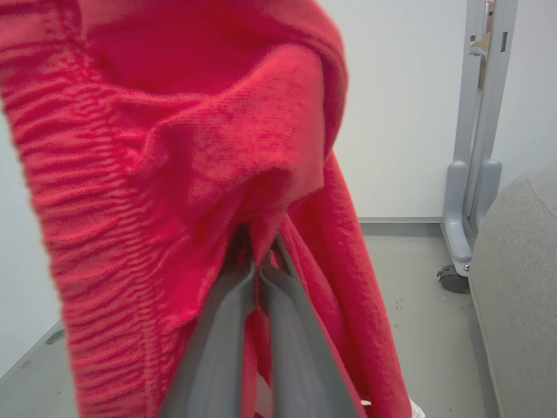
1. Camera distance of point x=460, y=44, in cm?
From the viewpoint of this photo, point x=460, y=44 is 58.9 centimetres away.
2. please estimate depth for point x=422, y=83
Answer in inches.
Measured from the camera, point x=422, y=83 is 25.2 inches away.
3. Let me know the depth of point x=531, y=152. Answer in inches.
Point x=531, y=152 is at a depth of 25.8 inches.
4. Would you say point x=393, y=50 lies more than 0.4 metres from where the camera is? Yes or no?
yes
